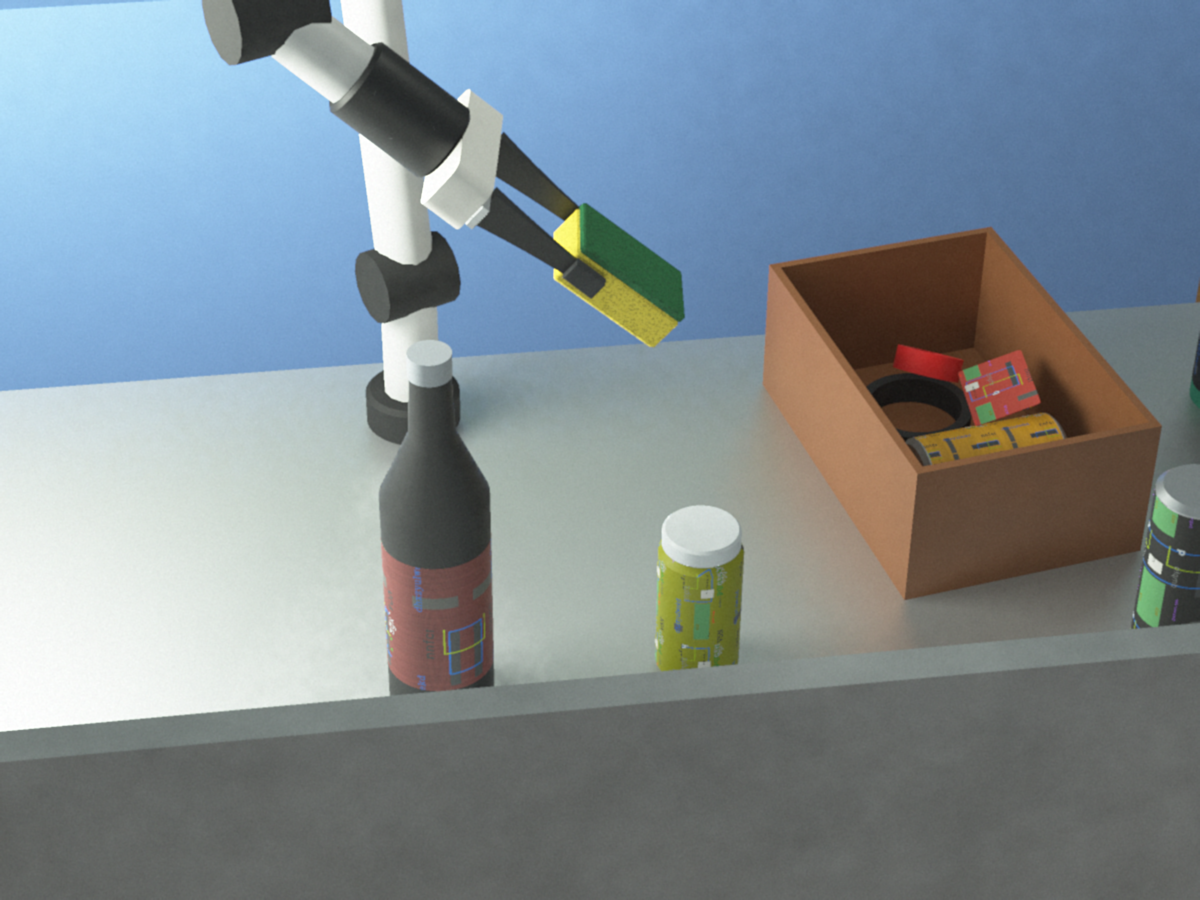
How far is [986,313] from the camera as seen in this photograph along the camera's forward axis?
7.104 feet

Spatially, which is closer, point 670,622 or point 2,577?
point 670,622

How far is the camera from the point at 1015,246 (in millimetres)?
2614

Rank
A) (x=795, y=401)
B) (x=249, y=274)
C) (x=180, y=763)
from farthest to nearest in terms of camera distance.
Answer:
1. (x=249, y=274)
2. (x=795, y=401)
3. (x=180, y=763)

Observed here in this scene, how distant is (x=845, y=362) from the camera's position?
6.485ft

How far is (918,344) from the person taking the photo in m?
2.181

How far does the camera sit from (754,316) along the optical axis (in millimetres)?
2619

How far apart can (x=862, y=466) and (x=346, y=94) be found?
54.6 centimetres

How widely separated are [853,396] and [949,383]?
0.186 m

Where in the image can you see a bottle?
(436,543)

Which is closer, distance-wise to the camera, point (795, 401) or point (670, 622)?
point (670, 622)

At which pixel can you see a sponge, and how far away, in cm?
(628, 276), 171.0 cm

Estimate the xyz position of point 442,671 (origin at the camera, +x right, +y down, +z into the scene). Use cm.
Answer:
(-11.0, 15.4, 177.5)

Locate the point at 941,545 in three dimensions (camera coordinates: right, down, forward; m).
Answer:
(0.256, 0.072, 1.911)

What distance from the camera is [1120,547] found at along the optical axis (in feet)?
6.476

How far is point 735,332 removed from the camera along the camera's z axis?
2627 millimetres

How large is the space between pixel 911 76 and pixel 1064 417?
0.545 meters

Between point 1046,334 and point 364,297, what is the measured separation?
1.807 ft

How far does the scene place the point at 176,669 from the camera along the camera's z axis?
1862mm
